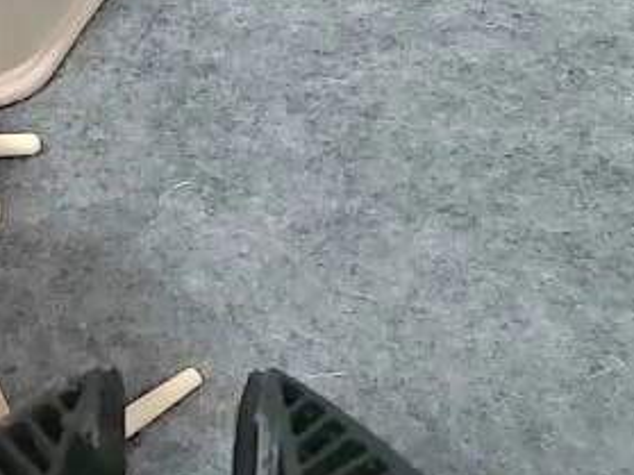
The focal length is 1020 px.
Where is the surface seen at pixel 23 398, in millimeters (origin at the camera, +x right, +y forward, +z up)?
(-61, 210, -34)

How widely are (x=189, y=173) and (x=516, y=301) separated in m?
0.08

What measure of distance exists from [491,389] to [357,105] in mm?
85

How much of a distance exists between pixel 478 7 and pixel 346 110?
55 millimetres

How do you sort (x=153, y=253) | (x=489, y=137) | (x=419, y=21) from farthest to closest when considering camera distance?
(x=419, y=21) → (x=489, y=137) → (x=153, y=253)

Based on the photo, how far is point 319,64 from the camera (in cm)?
27.6

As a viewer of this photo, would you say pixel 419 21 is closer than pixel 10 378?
No

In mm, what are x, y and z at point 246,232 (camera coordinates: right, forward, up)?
(-16, 240, 1)

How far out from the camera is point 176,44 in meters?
0.28

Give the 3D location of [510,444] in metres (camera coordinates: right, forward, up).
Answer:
(0.038, 0.211, -0.041)

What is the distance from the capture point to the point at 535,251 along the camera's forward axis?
0.24 meters

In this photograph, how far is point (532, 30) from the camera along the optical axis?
0.29 metres

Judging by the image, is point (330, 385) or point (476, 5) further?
point (476, 5)

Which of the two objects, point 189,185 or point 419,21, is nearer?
point 189,185

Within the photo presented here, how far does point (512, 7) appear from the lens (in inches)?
11.51

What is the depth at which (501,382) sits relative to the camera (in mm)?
219

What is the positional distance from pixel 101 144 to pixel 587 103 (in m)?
0.12

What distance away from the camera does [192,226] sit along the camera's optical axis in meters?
0.24

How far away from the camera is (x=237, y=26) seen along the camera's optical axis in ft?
0.93

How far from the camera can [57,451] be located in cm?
11.3

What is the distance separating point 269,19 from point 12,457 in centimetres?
19.7

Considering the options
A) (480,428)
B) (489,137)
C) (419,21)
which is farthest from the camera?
(419,21)

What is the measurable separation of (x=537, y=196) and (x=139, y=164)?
0.316ft
